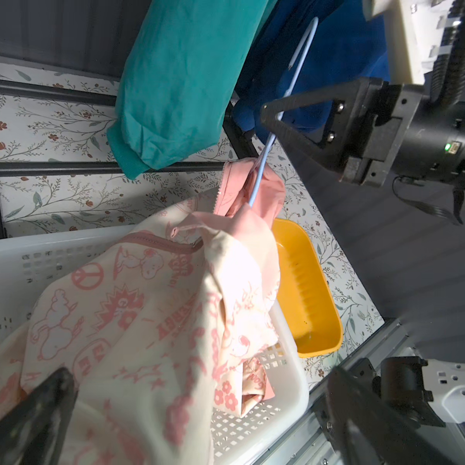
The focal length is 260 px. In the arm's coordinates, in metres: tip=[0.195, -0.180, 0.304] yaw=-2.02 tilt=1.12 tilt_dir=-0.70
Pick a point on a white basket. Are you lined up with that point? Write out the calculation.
White basket: pixel (2, 276)
Spot straight below the gripper: (85, 406)
Error right in the image ≈ -0.112 m
Error up in the image ≈ 0.099 m
Image right, in the arm's axes = (cos(yaw), sin(yaw)) = (cos(-2.02), sin(-2.02)) = (-0.434, -0.901)
Image up, in the arm's axes = (-sin(yaw), cos(yaw)) = (0.901, -0.434)
Move = error right × image right + error up × image up = -0.112 × (-0.434, -0.901) + 0.099 × (0.901, -0.434) = (0.138, 0.058) m
Target = tip + move = (0.195, -0.180) + (0.138, 0.058) = (0.333, -0.122) m
Distance to move = √(0.138² + 0.058²) = 0.150 m
Lined up (within 0.02 m)? 0.150 ≥ 0.02, so no
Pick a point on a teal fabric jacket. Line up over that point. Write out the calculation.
Teal fabric jacket: pixel (194, 41)
Spot straight below the gripper: (85, 406)
Error right in the image ≈ -0.009 m, ignoring height (the point only appears right of the landing spot because of the viewpoint)
Error up in the image ≈ 0.226 m
Image right, in the arm's axes = (cos(yaw), sin(yaw)) = (cos(-2.02), sin(-2.02)) = (-0.434, -0.901)
Image up, in the arm's axes = (-sin(yaw), cos(yaw)) = (0.901, -0.434)
Move = error right × image right + error up × image up = -0.009 × (-0.434, -0.901) + 0.226 × (0.901, -0.434) = (0.208, -0.090) m
Target = tip + move = (0.195, -0.180) + (0.208, -0.090) = (0.403, -0.270) m
Distance to move = √(0.208² + (-0.090)²) = 0.227 m
Lined up before the move (within 0.02 m)? 0.227 ≥ 0.02, so no
